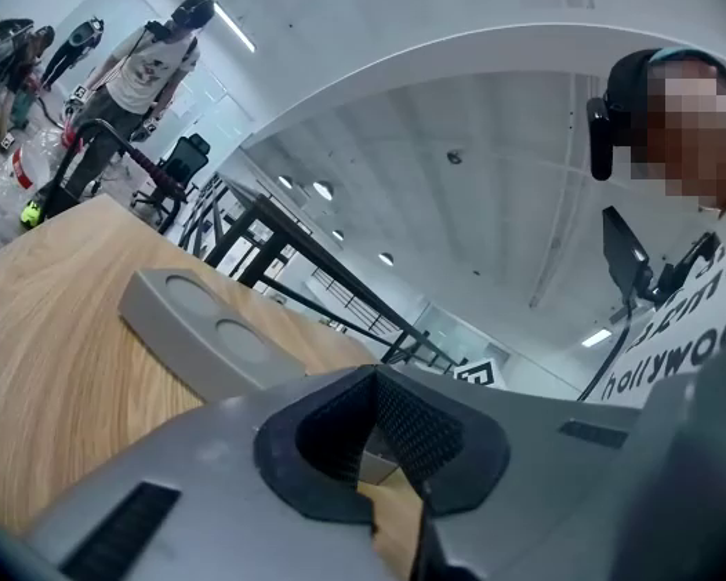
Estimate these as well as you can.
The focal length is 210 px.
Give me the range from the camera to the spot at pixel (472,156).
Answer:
244.9 centimeters
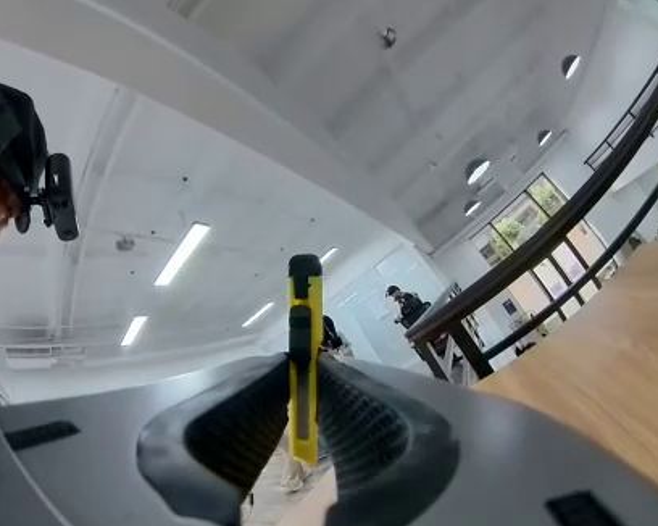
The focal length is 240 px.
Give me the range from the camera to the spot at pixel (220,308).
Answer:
547.1 centimeters
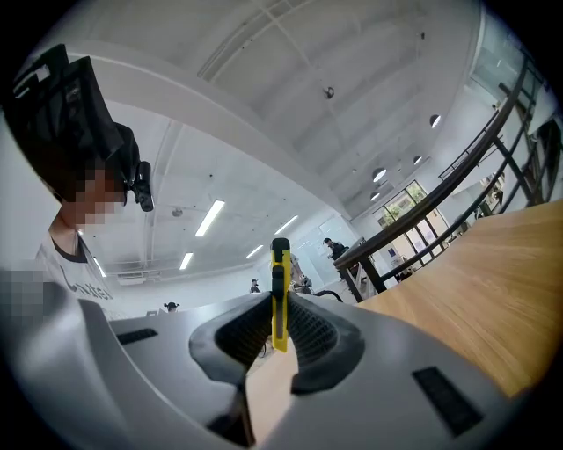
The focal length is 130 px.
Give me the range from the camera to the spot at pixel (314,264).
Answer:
511.2 centimeters
